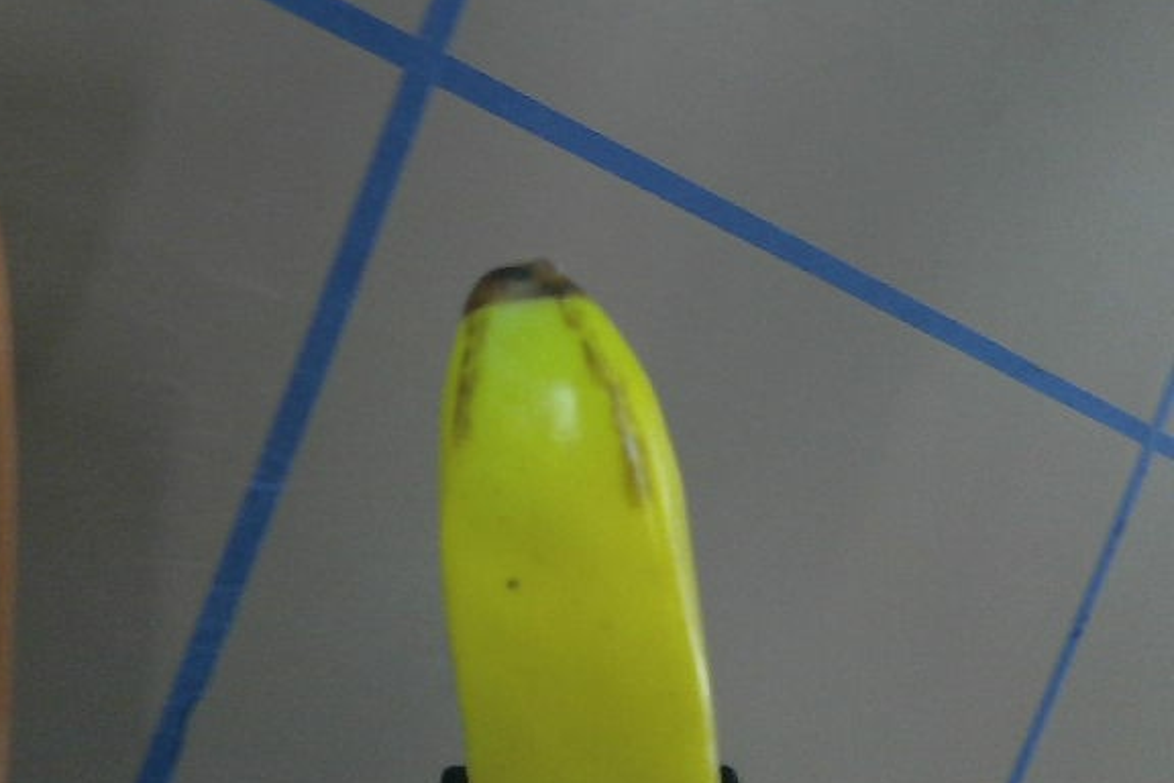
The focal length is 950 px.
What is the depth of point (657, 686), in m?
0.133
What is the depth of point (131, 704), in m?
0.269
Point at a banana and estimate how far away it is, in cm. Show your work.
Pixel: (565, 527)
Edges: (443, 549), (686, 519)
Size in the image = √((686 − 443)² + (549 − 519)²) = 245 px
True size ≈ 3.7 cm
Depth = focal length × true size / size in the image = 950 × 3.7 / 245 = 14.3 cm
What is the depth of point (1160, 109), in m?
0.392
